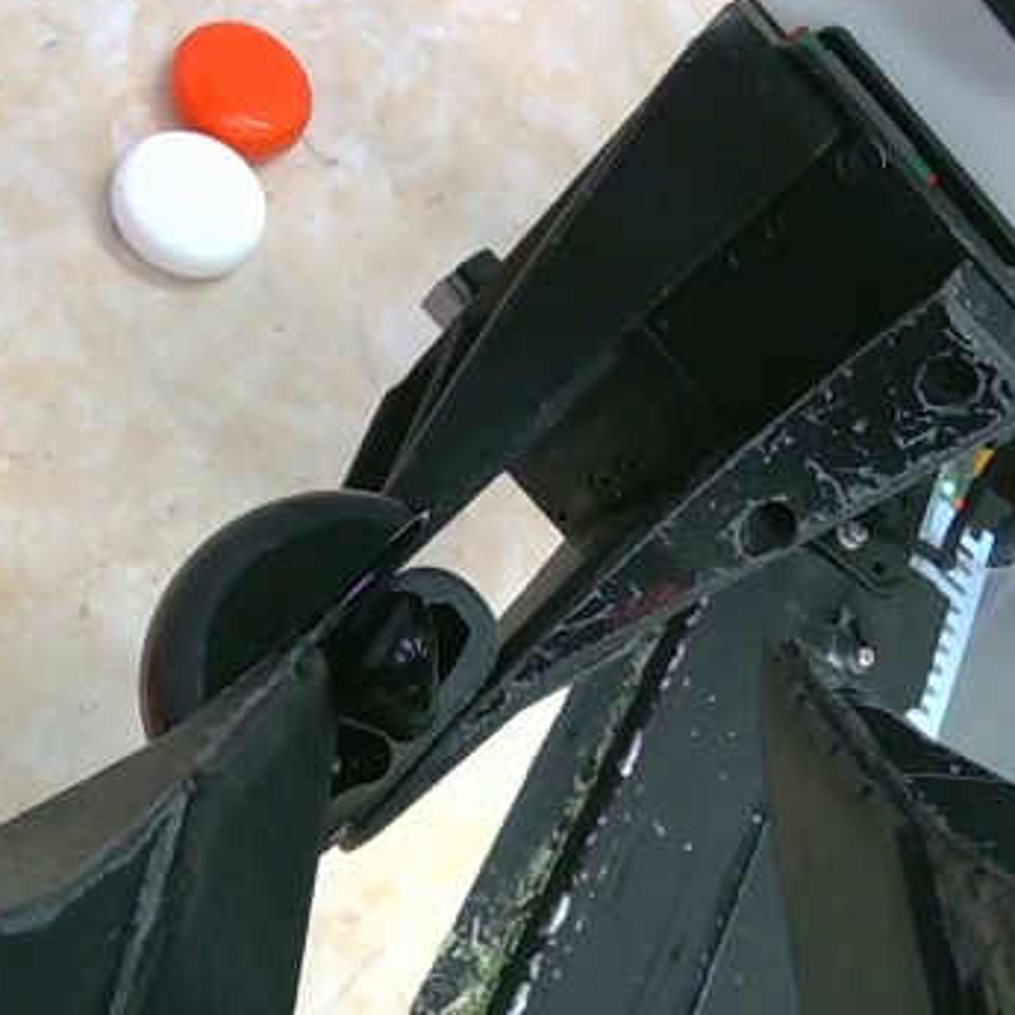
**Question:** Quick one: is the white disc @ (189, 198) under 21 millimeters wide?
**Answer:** No.

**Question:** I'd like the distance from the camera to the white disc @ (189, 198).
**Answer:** Looks like 0.369 meters.

